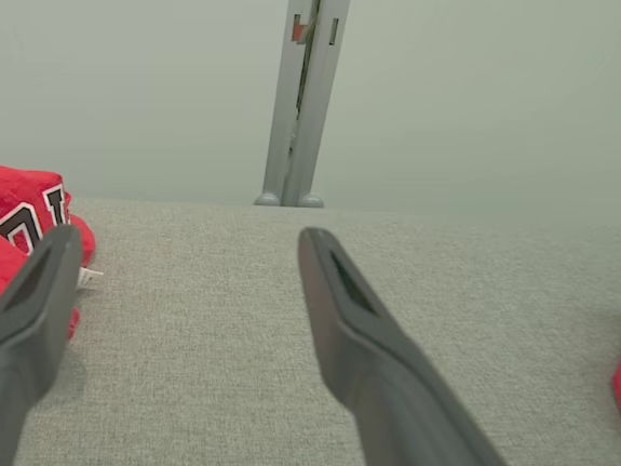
Input: Point x=362, y=133 from point x=440, y=306, distance (centimetres)?
Output: 46.4 cm.
Input: Seen from the camera, which is farther off, point x=502, y=202 or point x=106, y=463?
Output: Point x=502, y=202.
Input: Using depth, how far is point x=379, y=333 from point x=243, y=202 (centimetres)?
Output: 73.3 cm.
Input: How far are point x=106, y=463 and point x=267, y=387 from each other (centimetres)?
Output: 9.2 cm.
Input: Looking at this photo, is point x=362, y=133 or point x=379, y=333 farther from where the picture was taken?
Output: Point x=362, y=133.
Input: Could you estimate how far point x=243, y=202 is from the camera (centimetres)?
Output: 80.6 cm.
Input: Determine whether point x=267, y=387 is positioned farther from the camera than point x=440, y=306. Yes or no?
Output: No.
